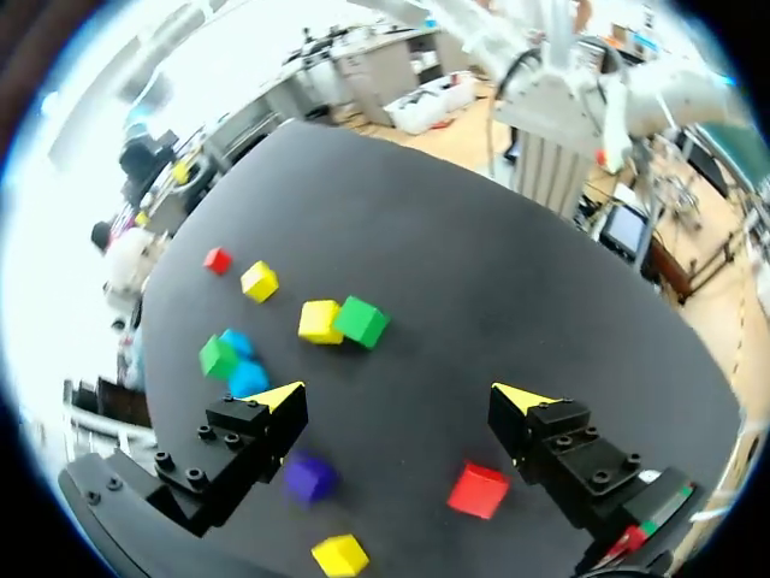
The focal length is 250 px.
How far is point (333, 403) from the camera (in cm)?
20.6
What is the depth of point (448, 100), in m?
1.549
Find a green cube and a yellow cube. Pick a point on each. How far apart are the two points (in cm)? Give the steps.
Green cube: pixel (359, 322), depth: about 20.0 cm
Yellow cube: pixel (260, 279), depth: about 25.9 cm
Offset across the image: about 13.1 cm
Depth offset = 25.9 - 20.0 = 5.9 cm
Total distance = sqrt(offset across the image^2 + depth offset^2) = sqrt(13.1^2 + 5.9^2) = 14.4 cm
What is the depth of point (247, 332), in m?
0.270
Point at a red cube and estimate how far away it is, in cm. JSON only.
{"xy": [479, 490], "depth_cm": 12.2}
